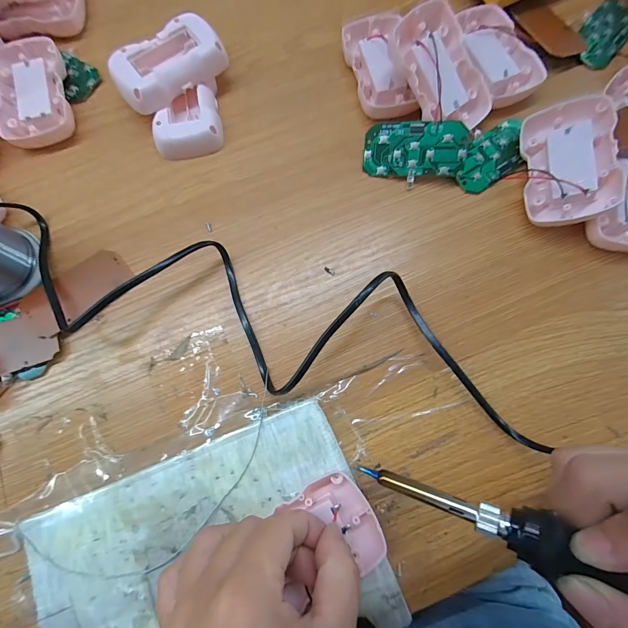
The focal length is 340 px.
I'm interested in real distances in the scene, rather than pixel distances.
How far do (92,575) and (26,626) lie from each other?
4.8 cm

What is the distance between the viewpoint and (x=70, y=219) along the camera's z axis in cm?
26.9

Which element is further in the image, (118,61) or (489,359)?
(118,61)

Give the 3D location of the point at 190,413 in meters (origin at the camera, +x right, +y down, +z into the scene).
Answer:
(-0.083, 0.067, 0.226)

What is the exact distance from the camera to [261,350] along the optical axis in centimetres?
23.9

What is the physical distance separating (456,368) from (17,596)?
0.988 feet

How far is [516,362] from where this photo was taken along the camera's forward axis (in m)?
0.24

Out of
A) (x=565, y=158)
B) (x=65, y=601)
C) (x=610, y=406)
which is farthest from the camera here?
(x=565, y=158)

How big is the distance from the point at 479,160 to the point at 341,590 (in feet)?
0.98

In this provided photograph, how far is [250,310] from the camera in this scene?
0.25m

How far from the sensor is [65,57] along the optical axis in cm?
30.4

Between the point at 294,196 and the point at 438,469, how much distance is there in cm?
21.9

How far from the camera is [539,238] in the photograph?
0.26 meters

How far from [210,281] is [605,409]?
0.925ft

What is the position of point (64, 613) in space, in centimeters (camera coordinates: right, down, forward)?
(-14.5, 17.4, 19.0)

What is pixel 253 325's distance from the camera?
0.802 ft

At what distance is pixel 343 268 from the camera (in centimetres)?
25.5

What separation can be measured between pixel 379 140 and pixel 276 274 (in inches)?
5.14

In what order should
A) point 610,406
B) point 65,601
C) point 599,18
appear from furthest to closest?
point 599,18
point 610,406
point 65,601

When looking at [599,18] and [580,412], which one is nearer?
[580,412]

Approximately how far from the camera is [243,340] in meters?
0.24

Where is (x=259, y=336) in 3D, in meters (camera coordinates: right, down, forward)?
(-0.038, 0.016, 0.242)
